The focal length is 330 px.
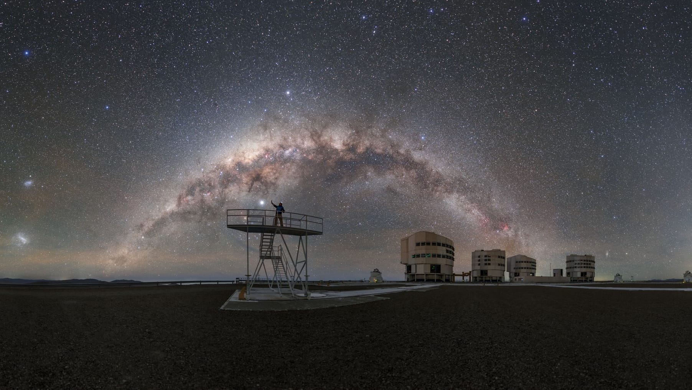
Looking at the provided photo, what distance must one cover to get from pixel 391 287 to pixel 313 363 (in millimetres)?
31352

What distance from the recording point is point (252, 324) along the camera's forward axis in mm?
11297

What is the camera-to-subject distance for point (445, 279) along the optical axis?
73.2 m

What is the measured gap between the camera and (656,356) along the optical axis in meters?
7.25

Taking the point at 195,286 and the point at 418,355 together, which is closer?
the point at 418,355

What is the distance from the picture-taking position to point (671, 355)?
7418 millimetres

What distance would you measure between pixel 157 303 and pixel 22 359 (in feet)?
37.8

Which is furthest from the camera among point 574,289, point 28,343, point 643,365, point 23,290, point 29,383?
point 574,289

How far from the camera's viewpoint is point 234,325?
1092 cm

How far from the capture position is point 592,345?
8.21m

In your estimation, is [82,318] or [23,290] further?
[23,290]

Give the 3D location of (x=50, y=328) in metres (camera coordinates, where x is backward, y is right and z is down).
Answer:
(-10.34, -9.22, 4.15)

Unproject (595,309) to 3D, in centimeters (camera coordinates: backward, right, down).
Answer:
(-1619, 1220, 556)

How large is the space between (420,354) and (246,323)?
6568mm

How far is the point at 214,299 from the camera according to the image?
20234mm

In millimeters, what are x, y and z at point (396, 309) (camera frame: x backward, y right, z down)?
(-15742, 2377, 5409)

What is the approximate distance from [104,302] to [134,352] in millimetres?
14033

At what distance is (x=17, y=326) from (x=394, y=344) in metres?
12.0

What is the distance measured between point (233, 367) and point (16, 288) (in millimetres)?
41240

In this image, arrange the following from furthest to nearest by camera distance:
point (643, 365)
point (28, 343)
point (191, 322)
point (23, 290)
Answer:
point (23, 290) → point (191, 322) → point (28, 343) → point (643, 365)

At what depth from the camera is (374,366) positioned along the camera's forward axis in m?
6.51

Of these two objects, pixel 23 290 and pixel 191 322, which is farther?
pixel 23 290

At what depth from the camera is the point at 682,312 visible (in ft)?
48.9
